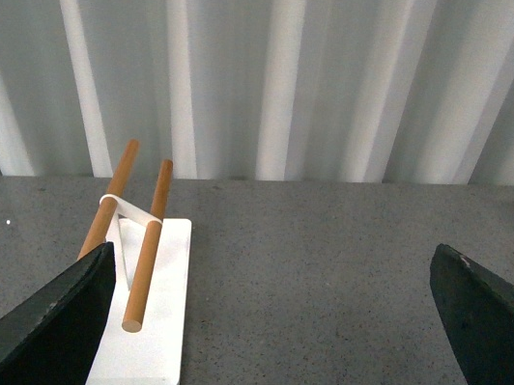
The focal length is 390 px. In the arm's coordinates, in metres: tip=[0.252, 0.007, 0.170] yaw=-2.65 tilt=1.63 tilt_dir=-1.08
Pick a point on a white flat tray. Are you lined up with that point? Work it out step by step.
White flat tray: at (154, 346)
Where the gripper would land if it went straight down: below the image
Error right in the image ≈ -0.082 m
Error up in the image ≈ 0.192 m
Image right, in the arm's axes = (cos(yaw), sin(yaw)) = (cos(-2.65), sin(-2.65)) = (-0.882, -0.472)
Image up, in the arm's axes = (-sin(yaw), cos(yaw)) = (0.472, -0.882)
Move = error right × image right + error up × image up = -0.082 × (-0.882, -0.472) + 0.192 × (0.472, -0.882) = (0.163, -0.131) m
Goal = tip + move = (0.252, 0.007) + (0.163, -0.131) = (0.415, -0.124) m
Length of the move = √(0.163² + (-0.131)²) = 0.209 m
Lined up (within 0.02 m)? 0.209 ≥ 0.02, so no
